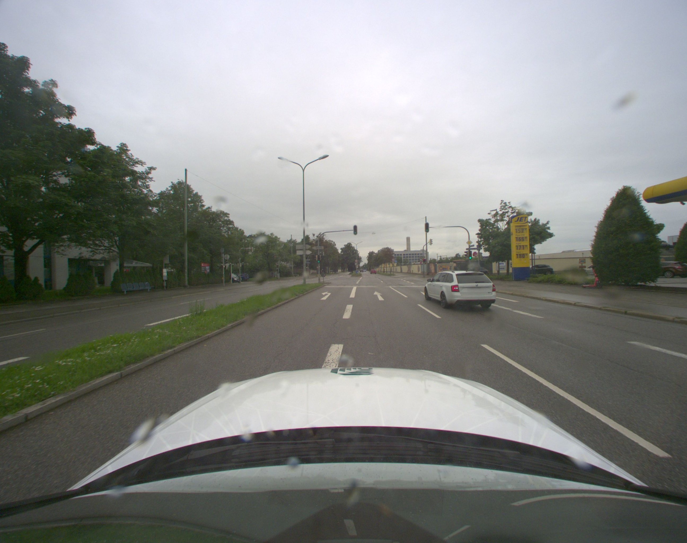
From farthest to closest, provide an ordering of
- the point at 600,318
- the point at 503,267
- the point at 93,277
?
the point at 503,267
the point at 93,277
the point at 600,318

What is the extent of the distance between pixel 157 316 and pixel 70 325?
7.72 feet

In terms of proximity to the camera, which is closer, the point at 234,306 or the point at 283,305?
the point at 234,306

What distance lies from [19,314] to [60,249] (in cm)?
1708

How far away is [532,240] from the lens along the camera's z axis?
25.1 meters

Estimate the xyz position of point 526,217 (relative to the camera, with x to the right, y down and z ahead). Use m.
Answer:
(15.91, -4.60, 22.95)

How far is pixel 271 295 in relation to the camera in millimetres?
13182

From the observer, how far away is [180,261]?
26902mm

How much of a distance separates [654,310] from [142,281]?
3024 centimetres

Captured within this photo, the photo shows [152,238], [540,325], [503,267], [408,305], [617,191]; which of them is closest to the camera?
[540,325]

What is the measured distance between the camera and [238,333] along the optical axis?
6.25 m

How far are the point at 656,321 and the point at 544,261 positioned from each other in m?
42.1

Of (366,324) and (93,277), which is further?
(93,277)

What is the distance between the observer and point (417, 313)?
8924 mm

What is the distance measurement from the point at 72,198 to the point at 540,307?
2291 cm

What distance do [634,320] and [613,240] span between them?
988cm

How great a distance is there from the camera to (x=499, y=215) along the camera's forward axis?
2759 cm

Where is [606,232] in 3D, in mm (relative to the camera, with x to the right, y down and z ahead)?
(14385, -2062, 14324)

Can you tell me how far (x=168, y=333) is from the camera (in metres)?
5.50

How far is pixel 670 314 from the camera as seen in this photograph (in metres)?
7.44

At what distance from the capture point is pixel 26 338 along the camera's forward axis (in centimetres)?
685

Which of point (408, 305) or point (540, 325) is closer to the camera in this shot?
point (540, 325)

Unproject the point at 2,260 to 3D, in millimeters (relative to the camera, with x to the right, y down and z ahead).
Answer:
(-26508, -707, 19718)
